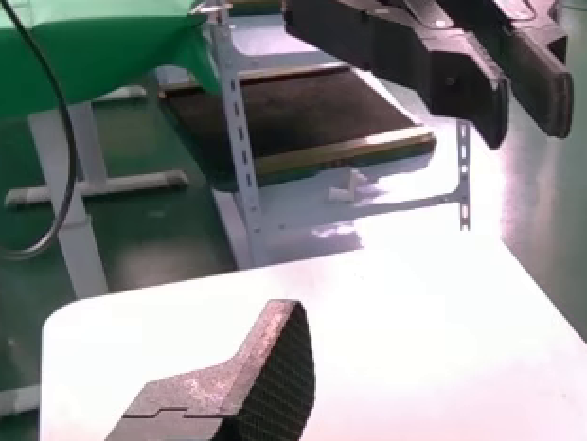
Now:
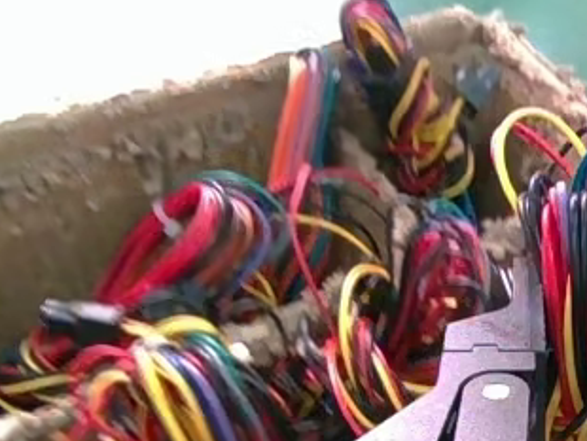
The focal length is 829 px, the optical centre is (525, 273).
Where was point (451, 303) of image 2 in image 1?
out of view
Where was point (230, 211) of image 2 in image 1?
out of view
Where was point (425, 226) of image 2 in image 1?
out of view
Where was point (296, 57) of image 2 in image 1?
out of view
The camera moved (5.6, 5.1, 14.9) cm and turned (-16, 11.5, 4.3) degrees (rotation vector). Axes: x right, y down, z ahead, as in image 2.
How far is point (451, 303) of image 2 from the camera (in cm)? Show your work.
Match in image 1: out of view, so can't triangulate
Estimated depth ≈ 26.8 cm
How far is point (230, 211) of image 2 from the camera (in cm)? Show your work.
Match in image 1: out of view, so can't triangulate
Estimated depth ≈ 27.1 cm
